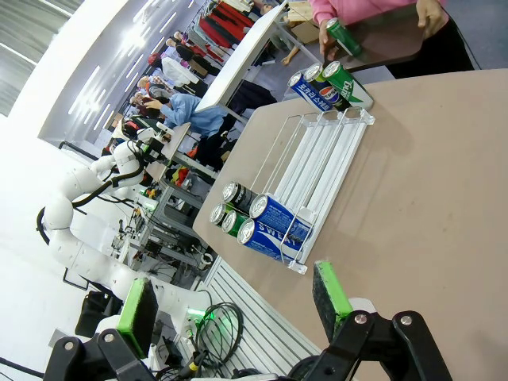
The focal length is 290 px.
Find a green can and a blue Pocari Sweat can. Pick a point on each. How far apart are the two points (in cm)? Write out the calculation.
Green can: at (233, 220), depth ~ 60.4 cm
Blue Pocari Sweat can: at (267, 210), depth ~ 53.2 cm
Offset across the image ~ 7.1 cm
Depth offset = 60.4 - 53.2 = 7.2 cm
Straight-line distance = sqrt(offset across the image**2 + depth offset**2) = sqrt(7.1**2 + 7.2**2) = 10.1 cm
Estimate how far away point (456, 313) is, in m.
0.297
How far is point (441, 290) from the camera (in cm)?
33.2
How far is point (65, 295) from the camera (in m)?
3.076
